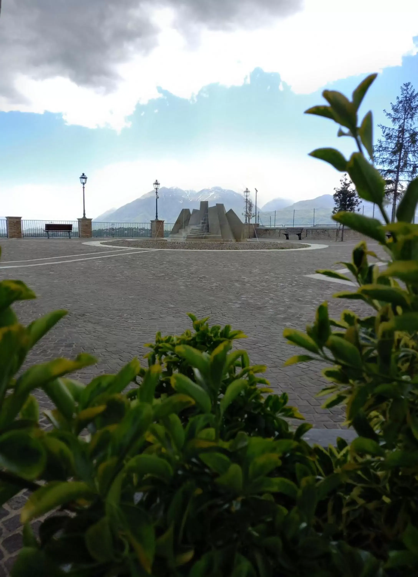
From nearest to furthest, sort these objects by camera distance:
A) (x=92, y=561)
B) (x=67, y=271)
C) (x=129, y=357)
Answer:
(x=92, y=561) < (x=129, y=357) < (x=67, y=271)

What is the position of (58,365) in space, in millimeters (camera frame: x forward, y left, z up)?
(521, 201, -103)

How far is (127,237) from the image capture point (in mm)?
43844

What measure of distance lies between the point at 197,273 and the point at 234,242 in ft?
54.8

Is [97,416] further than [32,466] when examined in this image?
Yes

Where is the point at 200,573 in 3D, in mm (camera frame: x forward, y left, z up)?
(590, 14, -431)

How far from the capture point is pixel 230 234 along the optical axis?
94.7ft

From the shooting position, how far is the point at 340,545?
72 centimetres

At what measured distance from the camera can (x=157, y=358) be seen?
5.00ft

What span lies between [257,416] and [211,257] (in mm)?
15426

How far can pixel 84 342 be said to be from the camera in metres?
5.06

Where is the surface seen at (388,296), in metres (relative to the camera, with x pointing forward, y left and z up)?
(0.68, -0.31, -0.01)

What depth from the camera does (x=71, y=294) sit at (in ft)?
26.7

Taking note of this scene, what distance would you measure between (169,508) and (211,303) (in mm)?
6591

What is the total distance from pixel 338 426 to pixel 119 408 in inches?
116

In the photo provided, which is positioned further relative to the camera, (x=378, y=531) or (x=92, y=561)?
(x=378, y=531)

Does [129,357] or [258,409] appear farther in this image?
[129,357]

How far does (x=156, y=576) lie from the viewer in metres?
0.59

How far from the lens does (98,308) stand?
690 centimetres

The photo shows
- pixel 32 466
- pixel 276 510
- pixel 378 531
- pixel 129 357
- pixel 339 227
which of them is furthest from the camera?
pixel 339 227

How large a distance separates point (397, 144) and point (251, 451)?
48.3m

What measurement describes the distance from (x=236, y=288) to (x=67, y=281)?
13.9 feet

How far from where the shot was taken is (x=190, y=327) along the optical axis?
215 inches
